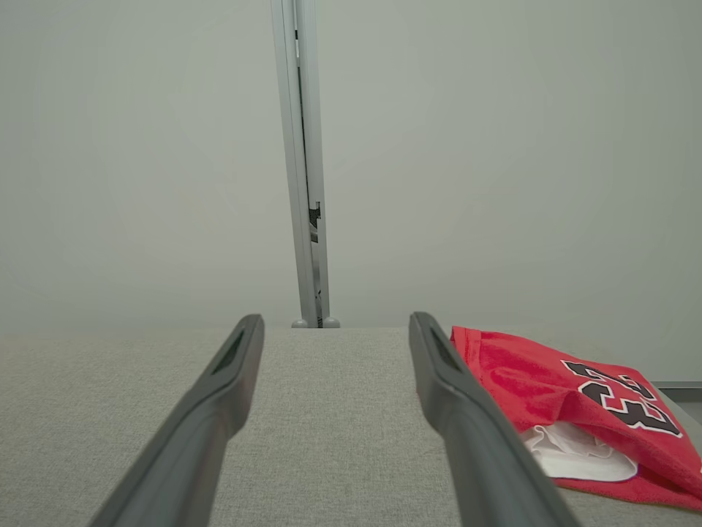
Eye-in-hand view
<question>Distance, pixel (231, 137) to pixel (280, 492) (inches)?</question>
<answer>They're about 24.8 in apart.</answer>
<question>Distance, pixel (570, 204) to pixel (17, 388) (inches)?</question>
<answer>They're about 35.9 in apart.</answer>
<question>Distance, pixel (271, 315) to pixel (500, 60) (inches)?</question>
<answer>They're about 25.9 in apart.</answer>
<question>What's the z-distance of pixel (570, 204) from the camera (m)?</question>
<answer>I'd estimate 0.725 m.</answer>
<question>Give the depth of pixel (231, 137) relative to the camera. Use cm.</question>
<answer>That's 69.7 cm.</answer>
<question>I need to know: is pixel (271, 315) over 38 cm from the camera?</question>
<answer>Yep</answer>
